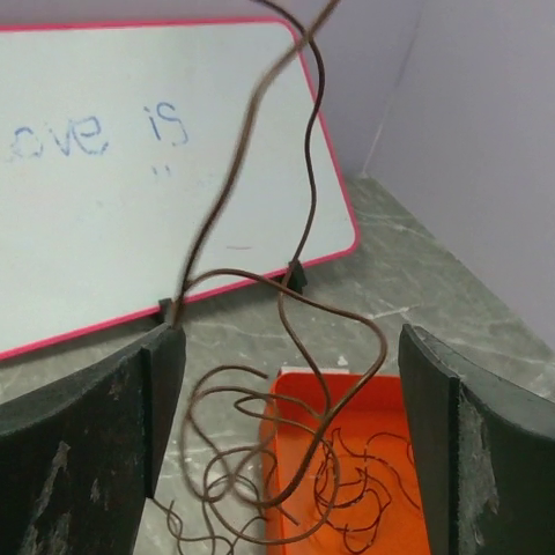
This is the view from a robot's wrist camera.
Question: For a person standing where the camera is and facing the same way, which hand, left or right, is farther from the whiteboard at [67, 124]?
A: right
B: left
Answer: A

Question: After spinning the image half a turn, is the orange tray at [370, 422] on the left-hand side?
A: yes
B: no
Answer: A

